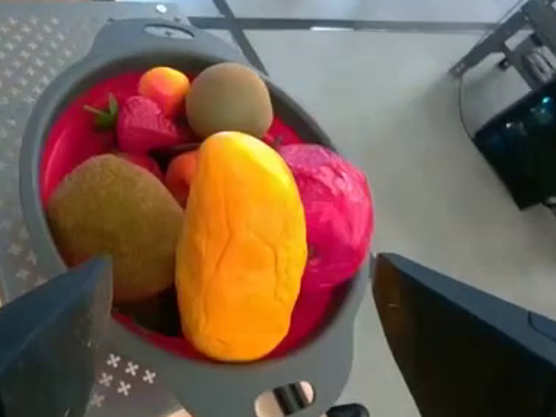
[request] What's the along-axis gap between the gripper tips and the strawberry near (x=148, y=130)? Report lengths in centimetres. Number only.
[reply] 16.5
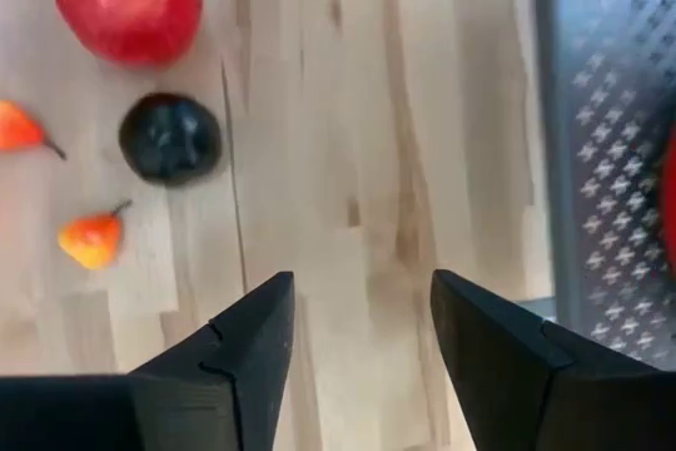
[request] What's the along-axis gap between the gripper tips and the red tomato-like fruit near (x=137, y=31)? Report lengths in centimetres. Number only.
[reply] 13.5
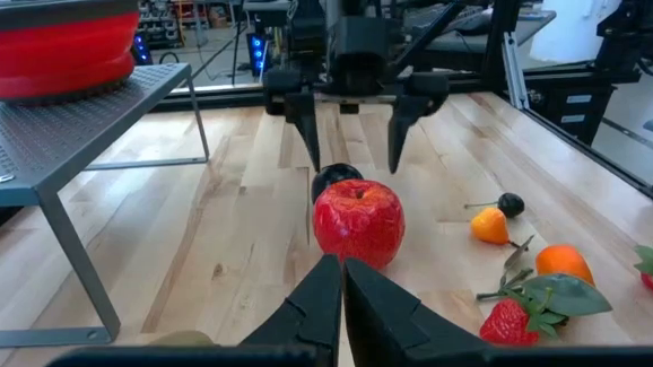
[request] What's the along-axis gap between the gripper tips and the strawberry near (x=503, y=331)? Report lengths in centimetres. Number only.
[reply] 10.3
